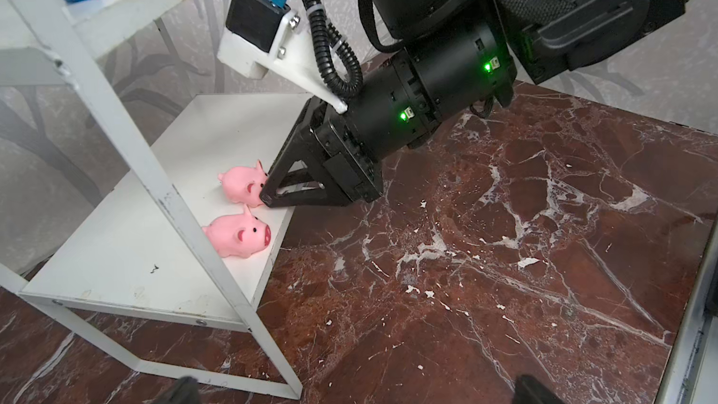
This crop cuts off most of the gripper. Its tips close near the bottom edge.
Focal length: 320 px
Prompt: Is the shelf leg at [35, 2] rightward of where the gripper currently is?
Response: no

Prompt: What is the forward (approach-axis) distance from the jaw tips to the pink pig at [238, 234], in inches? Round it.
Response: 6 in

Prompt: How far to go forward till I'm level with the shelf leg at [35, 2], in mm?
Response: 44 mm

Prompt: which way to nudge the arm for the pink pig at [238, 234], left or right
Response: left

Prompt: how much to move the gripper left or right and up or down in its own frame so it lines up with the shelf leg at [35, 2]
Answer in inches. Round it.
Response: left: 3 in, up: 4 in

